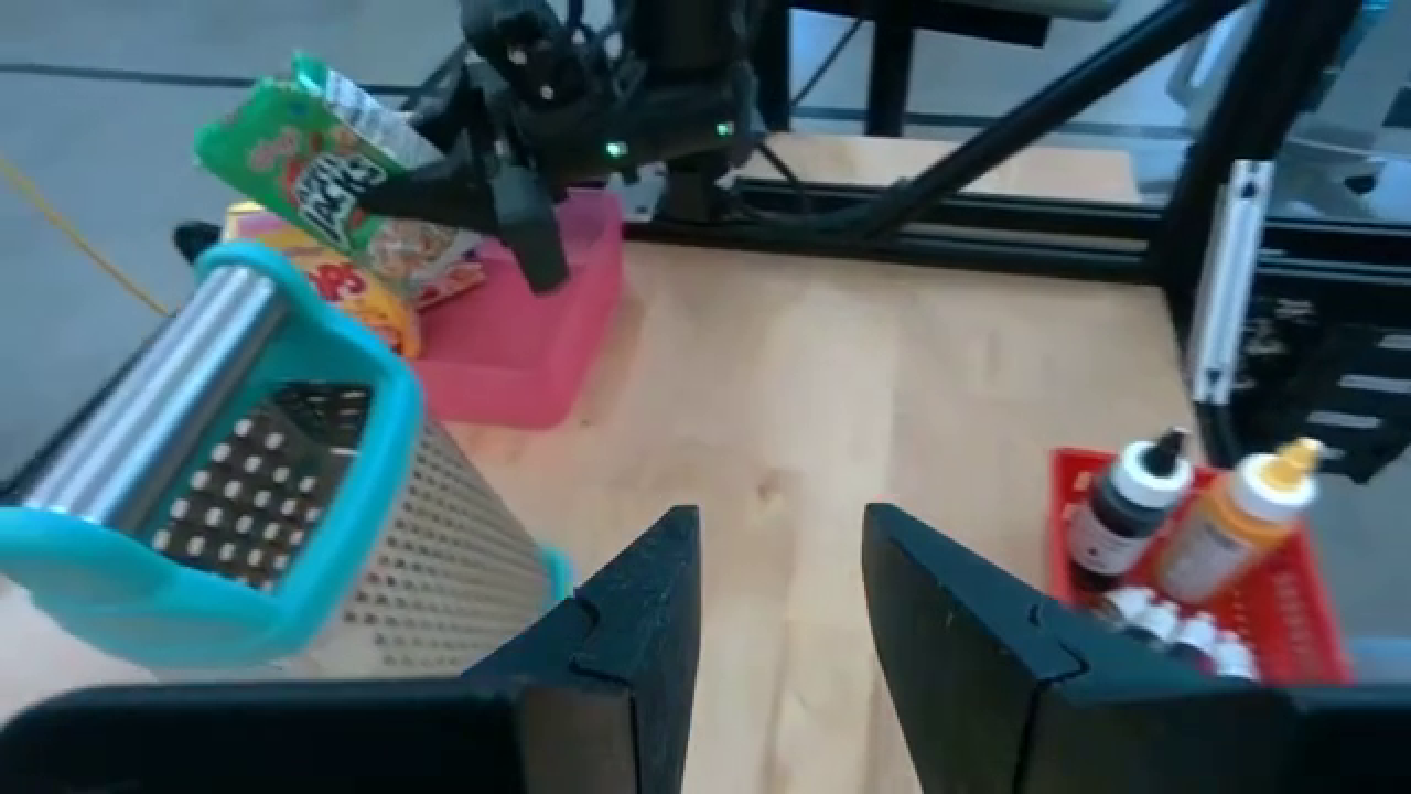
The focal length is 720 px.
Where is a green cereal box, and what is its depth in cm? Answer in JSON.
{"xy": [311, 142], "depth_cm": 33.8}
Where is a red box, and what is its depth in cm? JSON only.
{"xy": [1271, 607], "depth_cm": 33.8}
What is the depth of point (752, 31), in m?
0.391
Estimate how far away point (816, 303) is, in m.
0.535
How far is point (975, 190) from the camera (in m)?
0.604
